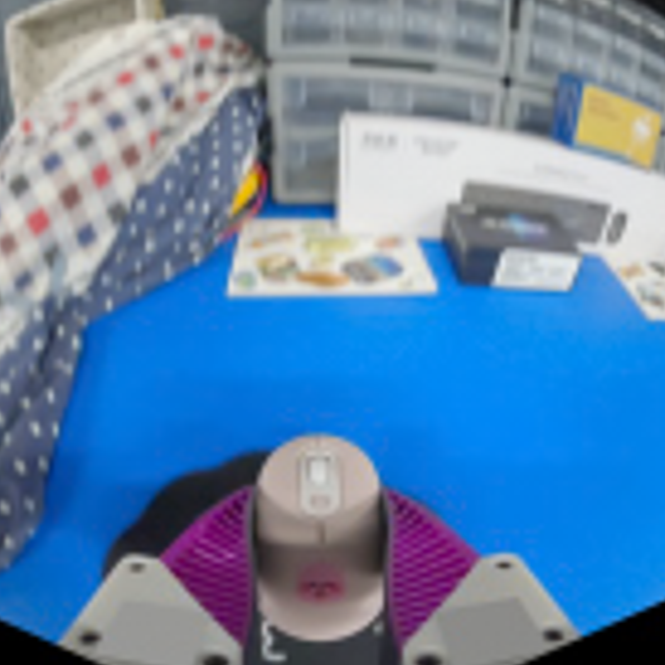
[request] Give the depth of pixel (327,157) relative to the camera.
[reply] The z-distance from the camera to pixel (327,157) is 49.8 cm.
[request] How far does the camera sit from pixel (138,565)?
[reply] The camera sees pixel (138,565) at a depth of 9.1 cm.
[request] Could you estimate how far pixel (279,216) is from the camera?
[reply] The estimated depth of pixel (279,216) from the camera is 53.6 cm.
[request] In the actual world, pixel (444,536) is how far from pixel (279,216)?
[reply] Taking depth into account, pixel (444,536) and pixel (279,216) are 48.4 cm apart.
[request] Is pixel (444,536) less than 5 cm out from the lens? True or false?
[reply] false
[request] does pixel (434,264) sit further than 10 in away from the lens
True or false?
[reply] true
